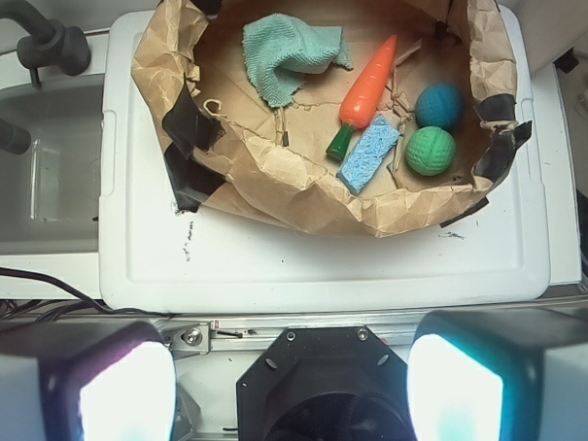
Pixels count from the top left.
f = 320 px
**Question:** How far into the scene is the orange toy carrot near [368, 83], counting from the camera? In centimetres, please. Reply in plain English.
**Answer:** Along the camera's viewing axis, the orange toy carrot near [368, 83] is 28.6 cm out.

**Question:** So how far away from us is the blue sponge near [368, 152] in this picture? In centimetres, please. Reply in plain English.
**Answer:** The depth at the blue sponge near [368, 152] is 28.2 cm.

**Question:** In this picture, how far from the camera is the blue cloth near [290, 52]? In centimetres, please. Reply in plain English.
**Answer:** The blue cloth near [290, 52] is at a depth of 26.3 cm.

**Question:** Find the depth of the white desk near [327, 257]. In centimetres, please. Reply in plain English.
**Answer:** Looking through the camera, the white desk near [327, 257] is about 28.7 cm away.

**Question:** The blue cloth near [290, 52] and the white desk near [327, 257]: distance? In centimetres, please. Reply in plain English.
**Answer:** Measured point to point, the blue cloth near [290, 52] and the white desk near [327, 257] are 17.7 cm apart.

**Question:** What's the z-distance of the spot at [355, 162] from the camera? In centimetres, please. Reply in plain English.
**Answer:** The distance from the camera to the spot at [355, 162] is 28.1 cm.

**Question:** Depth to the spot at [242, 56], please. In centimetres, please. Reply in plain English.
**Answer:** From the lens, the spot at [242, 56] is about 30.5 cm away.

